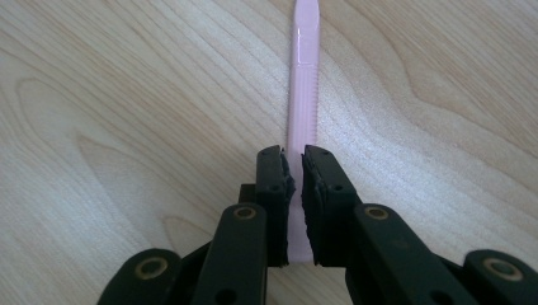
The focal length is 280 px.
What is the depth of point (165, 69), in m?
0.133
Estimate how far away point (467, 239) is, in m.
0.122
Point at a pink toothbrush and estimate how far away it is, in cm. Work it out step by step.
Pixel: (301, 120)
Opposite edges: (289, 130), (315, 131)
Apparent span = sqrt((315 - 289)^2 + (131 - 130)^2) = 26 px
Physical span ≈ 1.2 cm
Distance = focal length * physical span / apparent span = 280 * 1.2 / 26 = 12.9 cm
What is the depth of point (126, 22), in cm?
13.6
